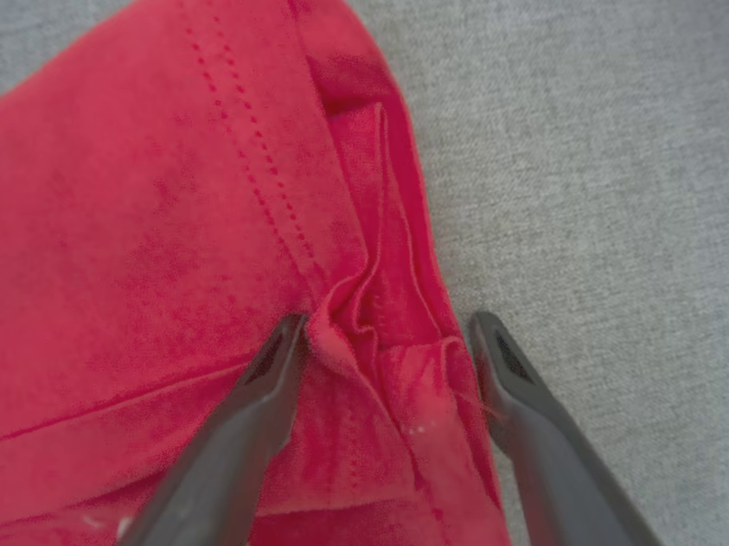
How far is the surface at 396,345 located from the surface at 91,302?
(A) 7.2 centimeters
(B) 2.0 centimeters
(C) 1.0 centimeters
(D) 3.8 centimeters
A
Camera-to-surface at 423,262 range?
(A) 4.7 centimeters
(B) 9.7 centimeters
B
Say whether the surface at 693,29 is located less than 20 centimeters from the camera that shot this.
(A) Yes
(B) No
A
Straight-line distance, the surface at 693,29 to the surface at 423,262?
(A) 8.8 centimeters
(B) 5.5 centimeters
A
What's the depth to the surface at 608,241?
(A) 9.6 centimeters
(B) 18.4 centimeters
A
